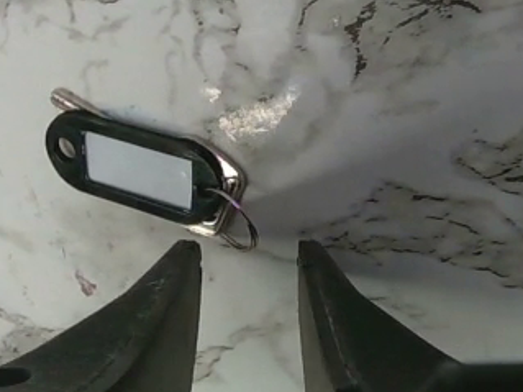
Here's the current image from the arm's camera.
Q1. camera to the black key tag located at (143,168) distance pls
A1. 15.3cm

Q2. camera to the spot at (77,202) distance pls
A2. 17.7cm

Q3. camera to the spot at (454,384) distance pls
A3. 3.4cm

